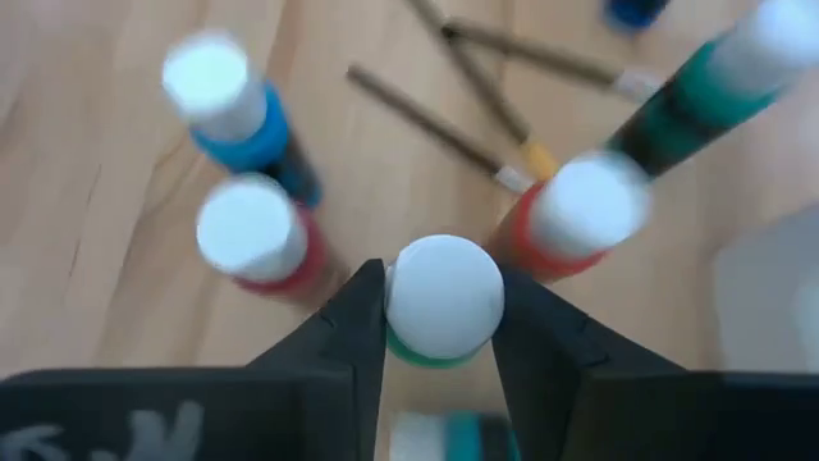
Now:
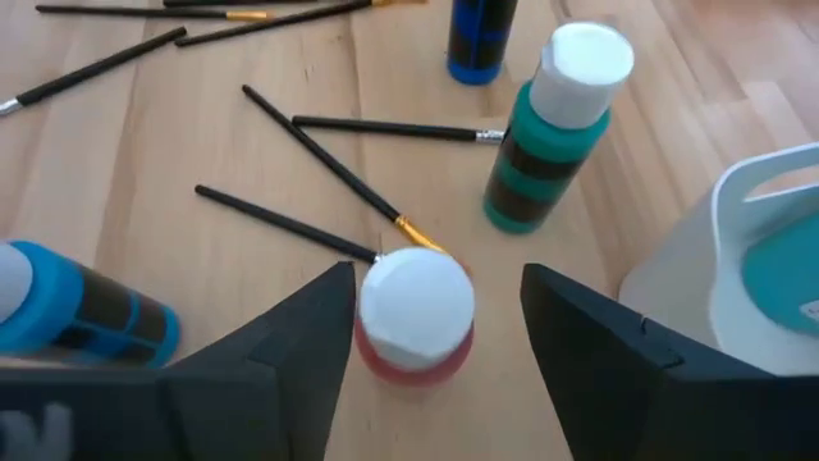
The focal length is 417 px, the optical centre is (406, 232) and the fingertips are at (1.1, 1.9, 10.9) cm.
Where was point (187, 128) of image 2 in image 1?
[346, 11]
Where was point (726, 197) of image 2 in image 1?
out of view
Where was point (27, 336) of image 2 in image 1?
[252, 156]
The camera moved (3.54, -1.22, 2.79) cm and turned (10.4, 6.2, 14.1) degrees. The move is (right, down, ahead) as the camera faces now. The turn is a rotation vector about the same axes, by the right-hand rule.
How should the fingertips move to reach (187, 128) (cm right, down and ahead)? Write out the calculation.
In image 1: (346, 11)
Lens distortion: small
Corrected for the turn = (346, 11) rotated by (-10.4, -6.2, -14.1) degrees = (264, 120)
Shift in x = 264 - 187 = 77 px
Pixels from centre = 264 - 406 = -142 px
Depth = (focal length * move right - pixels from centre * move ahead) / shift = (417 * 3.54 - (-142) * 2.79) / 77 = (1476.18 - (-396.18)) / 77 = 1872.36 / 77 = 24.3 cm
Right of the camera = (x - centre x) * depth / focal length = (187 - 406) * 24.3 / 417 = -12.8 cm
Down from the camera = (y - centre y) * depth / focal length = (128 - 232) * 24.3 / 417 = -6.1 cm
From the fingertips = (right, down, depth) - fingertips = (-12.8, -6.1, 24.3) - (1.1, 1.9, 10.9) = (-13.9, -8.0, 13.4) cm
Between the fingers? no
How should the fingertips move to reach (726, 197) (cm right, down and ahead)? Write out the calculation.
In image 1: out of view, so can't triangulate
Estimated depth ~ 14.4 cm
Right of the camera = (x - centre x) * depth / focal length = (726 - 406) * 14.4 / 417 = 11.1 cm
Down from the camera = (y - centre y) * depth / focal length = (197 - 232) * 14.4 / 417 = -1.2 cm
From the fingertips = (right, down, depth) - fingertips = (11.1, -1.2, 14.4) - (1.1, 1.9, 10.9) = (10.0, -3.1, 3.5) cm
Between the fingers? no
